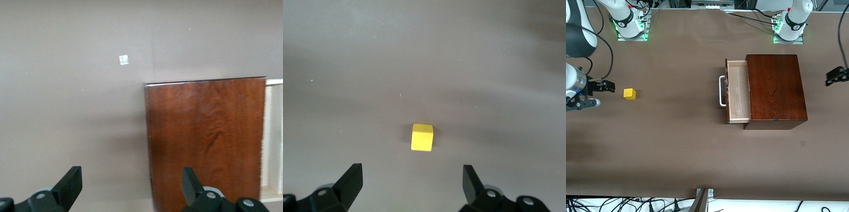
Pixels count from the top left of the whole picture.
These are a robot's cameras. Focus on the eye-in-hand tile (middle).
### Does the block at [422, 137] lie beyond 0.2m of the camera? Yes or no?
yes

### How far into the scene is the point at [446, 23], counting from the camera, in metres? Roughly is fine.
0.37m

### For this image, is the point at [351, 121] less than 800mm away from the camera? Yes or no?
yes

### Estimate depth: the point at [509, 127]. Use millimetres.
440mm

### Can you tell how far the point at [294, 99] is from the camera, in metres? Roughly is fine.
0.43m

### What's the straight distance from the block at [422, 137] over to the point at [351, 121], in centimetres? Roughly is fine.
20cm

